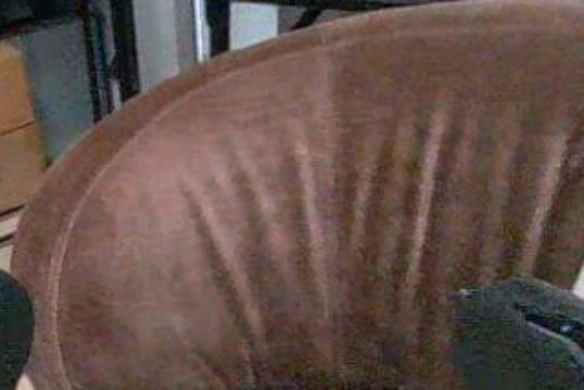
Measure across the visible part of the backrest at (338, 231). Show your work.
True span ≈ 36.8 cm
Endpoints: (335, 23), (341, 389)
Span in pixels = √((341 − 335)² + (389 − 23)²) = 366 px
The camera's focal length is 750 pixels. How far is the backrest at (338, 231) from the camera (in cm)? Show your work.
Distance = focal length × true span / span in pixels = 750 × 36.8 / 366 = 75.4 cm
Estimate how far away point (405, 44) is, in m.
0.703
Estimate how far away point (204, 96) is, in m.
0.725
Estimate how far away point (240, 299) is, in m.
0.729
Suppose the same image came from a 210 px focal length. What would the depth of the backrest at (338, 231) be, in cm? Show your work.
Distance = focal length × true span / span in pixels = 210 × 36.8 / 366 = 21.1 cm
